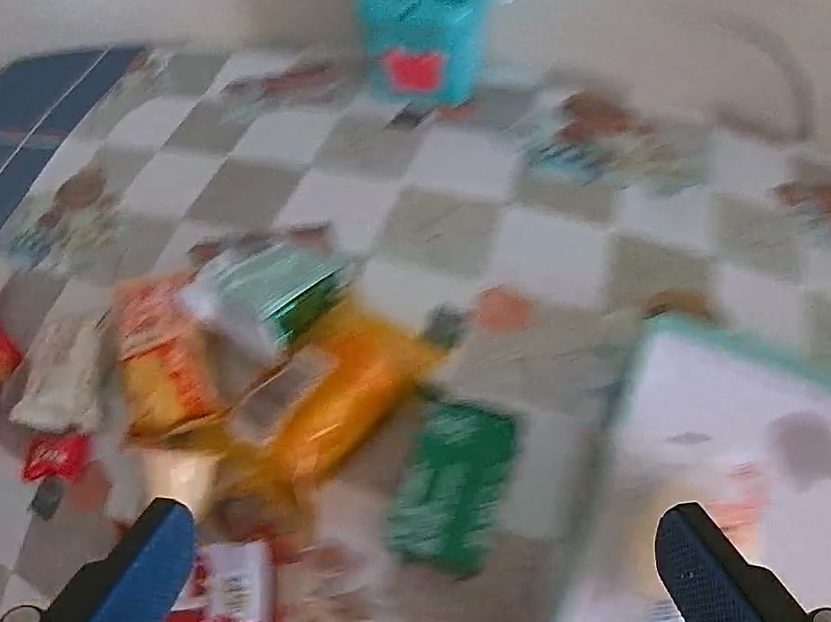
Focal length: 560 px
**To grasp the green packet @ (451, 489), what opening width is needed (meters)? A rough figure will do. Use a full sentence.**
The estimated width of the green packet @ (451, 489) is 0.04 meters.

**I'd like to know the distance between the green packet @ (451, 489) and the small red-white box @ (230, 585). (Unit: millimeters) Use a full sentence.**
The straight-line distance between the green packet @ (451, 489) and the small red-white box @ (230, 585) is 102 millimeters.

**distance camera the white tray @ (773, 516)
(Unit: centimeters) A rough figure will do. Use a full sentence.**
In camera coordinates, the white tray @ (773, 516) has a depth of 23 centimeters.

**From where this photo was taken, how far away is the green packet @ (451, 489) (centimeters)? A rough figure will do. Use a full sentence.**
The distance between the lens and the green packet @ (451, 489) is 22 centimeters.

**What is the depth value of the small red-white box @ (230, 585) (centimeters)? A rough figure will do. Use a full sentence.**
Relative to the camera, the small red-white box @ (230, 585) sits at a depth of 21 centimeters.

